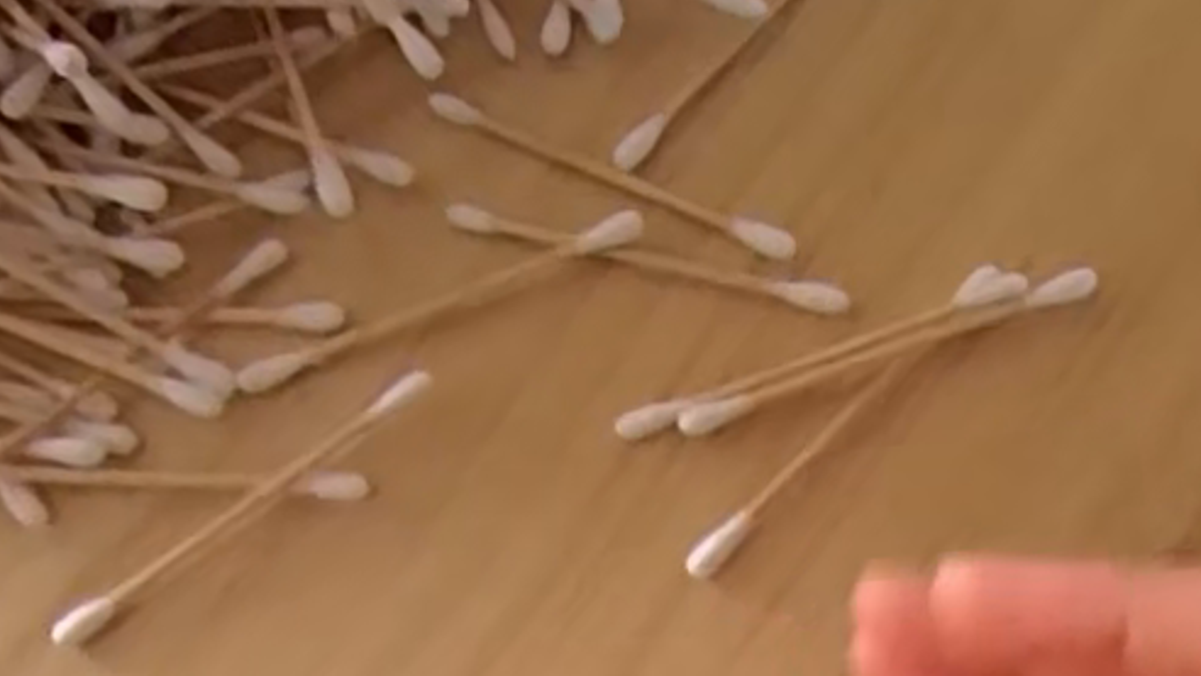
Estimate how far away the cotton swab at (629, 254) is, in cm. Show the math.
Edges: (446, 215), (851, 305)
Real size: about 7.1 cm
Size in pixels = sqrt((851 - 446)^2 + (305 - 215)^2) = 415 px
Focal length: about 1620 px
Depth = focal length * real size / size in pixels = 1620 * 7.1 / 415 = 27.7 cm
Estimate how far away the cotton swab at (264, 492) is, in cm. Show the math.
Edges: (53, 643), (430, 378)
Real size: about 7.5 cm
Size in pixels = sqrt((430 - 53)^2 + (643 - 378)^2) = 461 px
Depth = focal length * real size / size in pixels = 1620 * 7.5 / 461 = 26.4 cm
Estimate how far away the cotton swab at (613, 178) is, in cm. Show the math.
Edges: (429, 104), (795, 251)
Real size: about 6.9 cm
Size in pixels = sqrt((795 - 429)^2 + (251 - 104)^2) = 394 px
Depth = focal length * real size / size in pixels = 1620 * 6.9 / 394 = 28.4 cm
